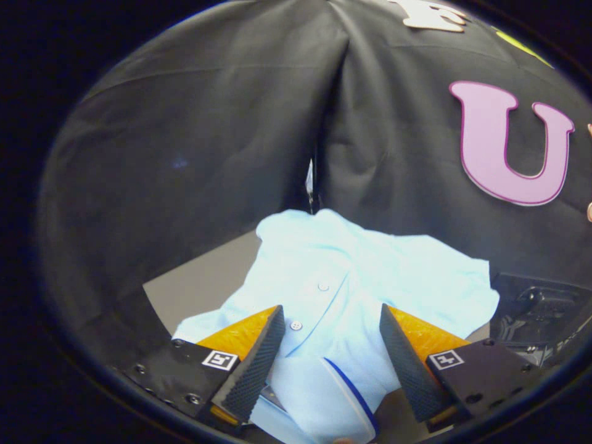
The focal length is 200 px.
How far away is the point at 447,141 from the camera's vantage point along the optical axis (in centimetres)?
30.9

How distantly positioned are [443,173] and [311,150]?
11.84 inches

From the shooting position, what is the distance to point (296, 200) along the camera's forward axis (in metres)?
0.454

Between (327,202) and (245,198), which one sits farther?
(327,202)

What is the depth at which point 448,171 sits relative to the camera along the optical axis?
0.337 m

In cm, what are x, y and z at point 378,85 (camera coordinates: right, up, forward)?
(16.3, 36.6, 33.2)

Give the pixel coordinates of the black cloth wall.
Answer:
[197,155]

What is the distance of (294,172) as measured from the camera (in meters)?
0.394

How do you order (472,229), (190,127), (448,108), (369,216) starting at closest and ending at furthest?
(190,127), (448,108), (472,229), (369,216)

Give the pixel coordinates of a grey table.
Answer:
(197, 287)

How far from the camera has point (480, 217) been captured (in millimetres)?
312

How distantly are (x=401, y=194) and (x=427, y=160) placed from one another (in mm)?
124

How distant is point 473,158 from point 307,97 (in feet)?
1.195

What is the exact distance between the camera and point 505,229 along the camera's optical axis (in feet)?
0.870

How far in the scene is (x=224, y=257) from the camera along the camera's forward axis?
0.299 meters

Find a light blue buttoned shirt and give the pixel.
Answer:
[364,271]

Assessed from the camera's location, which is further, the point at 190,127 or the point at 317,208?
the point at 317,208

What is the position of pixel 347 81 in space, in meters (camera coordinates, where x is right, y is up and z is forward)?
(0.092, 0.373, 0.342)

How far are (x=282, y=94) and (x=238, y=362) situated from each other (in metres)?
0.391

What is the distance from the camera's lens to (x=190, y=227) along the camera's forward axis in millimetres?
299
